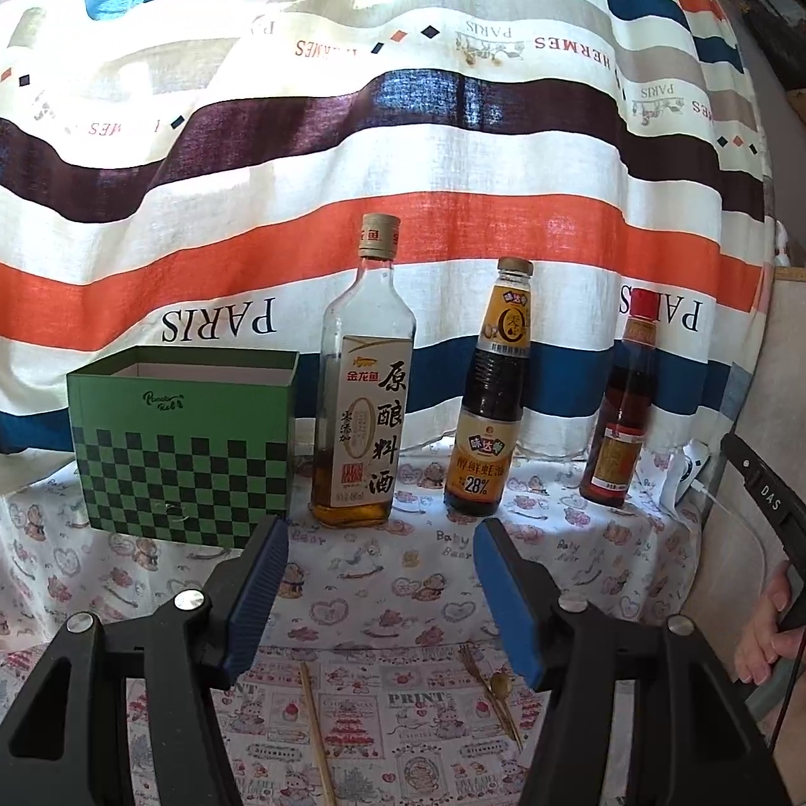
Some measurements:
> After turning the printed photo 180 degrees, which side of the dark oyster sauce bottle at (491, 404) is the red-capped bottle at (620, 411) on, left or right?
left
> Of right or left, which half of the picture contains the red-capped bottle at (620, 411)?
right
